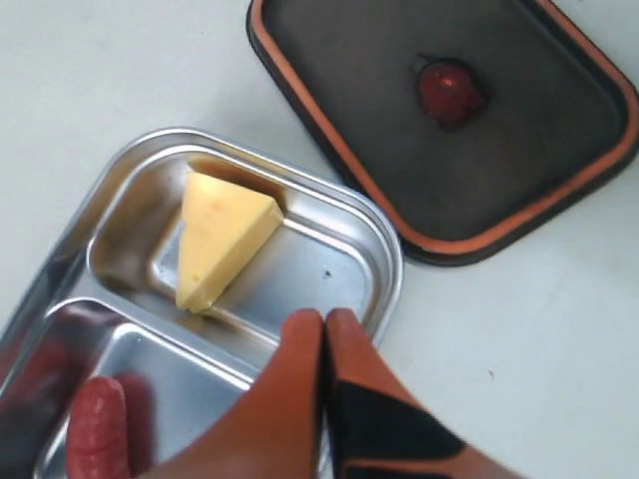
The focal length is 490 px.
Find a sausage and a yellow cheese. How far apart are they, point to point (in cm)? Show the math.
Sausage: at (96, 436), depth ≈ 22.8 cm
Yellow cheese: at (230, 219), depth ≈ 24.3 cm
Gap across the image ≈ 11.6 cm
Depth gap = 24.3 - 22.8 = 1.5 cm
Straight-line distance = √(gap across the image² + depth gap²) = √(11.6² + 1.5²) = 11.7 cm
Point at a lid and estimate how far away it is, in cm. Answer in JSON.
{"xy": [475, 115], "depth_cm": 27.1}
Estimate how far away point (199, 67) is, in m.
0.305
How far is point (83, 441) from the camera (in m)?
0.227
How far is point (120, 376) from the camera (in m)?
0.262
